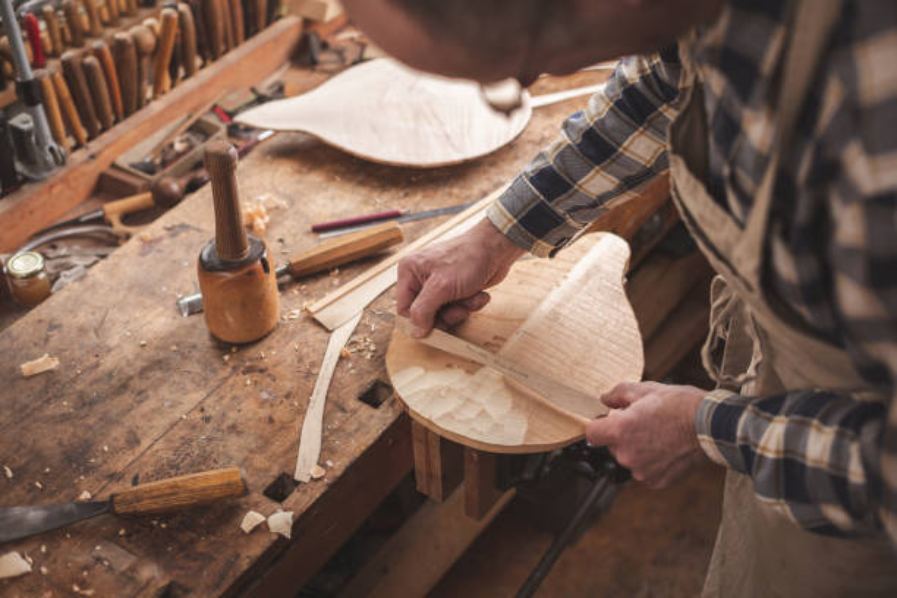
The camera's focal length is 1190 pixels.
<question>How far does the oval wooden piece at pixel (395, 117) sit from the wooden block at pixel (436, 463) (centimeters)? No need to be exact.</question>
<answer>about 49 centimeters</answer>
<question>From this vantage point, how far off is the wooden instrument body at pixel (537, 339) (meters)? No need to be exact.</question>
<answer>about 1.24 meters</answer>
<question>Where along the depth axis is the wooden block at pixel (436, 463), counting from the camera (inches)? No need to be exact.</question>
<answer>about 49 inches</answer>
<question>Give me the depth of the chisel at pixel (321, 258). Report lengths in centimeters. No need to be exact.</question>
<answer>about 134 centimeters</answer>
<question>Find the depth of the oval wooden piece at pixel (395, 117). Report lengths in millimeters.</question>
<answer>about 1527 millimeters</answer>
